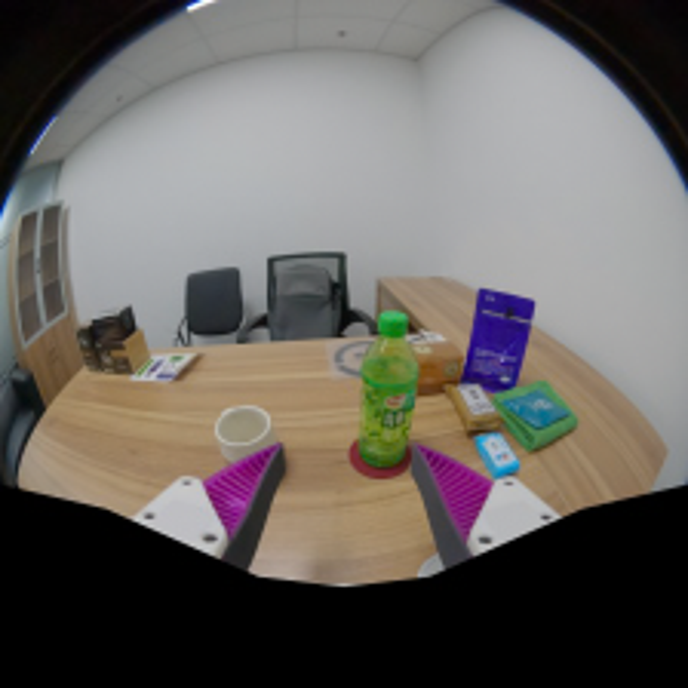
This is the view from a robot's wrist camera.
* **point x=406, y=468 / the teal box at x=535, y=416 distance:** 24 centimetres
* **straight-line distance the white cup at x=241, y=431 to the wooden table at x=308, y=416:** 13 centimetres
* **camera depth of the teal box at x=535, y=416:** 34 centimetres
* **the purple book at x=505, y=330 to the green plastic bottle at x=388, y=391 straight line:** 31 centimetres
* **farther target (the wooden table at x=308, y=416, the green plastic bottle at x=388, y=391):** The wooden table
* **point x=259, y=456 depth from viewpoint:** 13 centimetres
